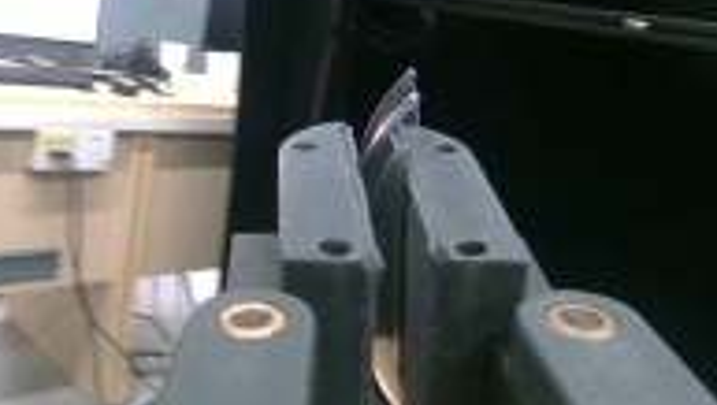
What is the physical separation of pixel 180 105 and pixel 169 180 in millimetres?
169

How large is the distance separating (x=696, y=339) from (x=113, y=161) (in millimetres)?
1132

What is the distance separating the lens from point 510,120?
1.472 meters

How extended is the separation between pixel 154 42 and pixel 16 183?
68.4 centimetres

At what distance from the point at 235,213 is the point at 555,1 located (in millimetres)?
731

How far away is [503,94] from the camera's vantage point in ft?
4.856

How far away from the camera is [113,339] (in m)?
1.780

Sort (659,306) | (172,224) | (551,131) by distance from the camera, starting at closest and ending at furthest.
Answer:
(659,306), (551,131), (172,224)

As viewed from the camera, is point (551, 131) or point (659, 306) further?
point (551, 131)

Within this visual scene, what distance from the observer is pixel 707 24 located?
1.180 metres

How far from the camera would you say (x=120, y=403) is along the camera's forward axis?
185.3cm

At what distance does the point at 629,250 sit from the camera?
1.336 metres

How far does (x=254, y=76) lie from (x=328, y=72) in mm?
145

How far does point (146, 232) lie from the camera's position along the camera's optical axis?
177.8cm

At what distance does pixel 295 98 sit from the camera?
1.594 meters

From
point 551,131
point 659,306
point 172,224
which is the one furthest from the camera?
point 172,224

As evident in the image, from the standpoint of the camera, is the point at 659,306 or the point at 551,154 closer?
the point at 659,306

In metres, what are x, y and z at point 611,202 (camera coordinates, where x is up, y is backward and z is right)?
(0.002, -1.351, 0.405)

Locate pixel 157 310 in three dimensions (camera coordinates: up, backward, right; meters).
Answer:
(-0.274, -2.043, -0.516)

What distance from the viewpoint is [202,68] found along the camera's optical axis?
2.207 metres

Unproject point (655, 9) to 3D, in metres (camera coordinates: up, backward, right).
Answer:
(0.297, -1.260, 0.451)

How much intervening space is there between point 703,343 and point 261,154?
0.845 m
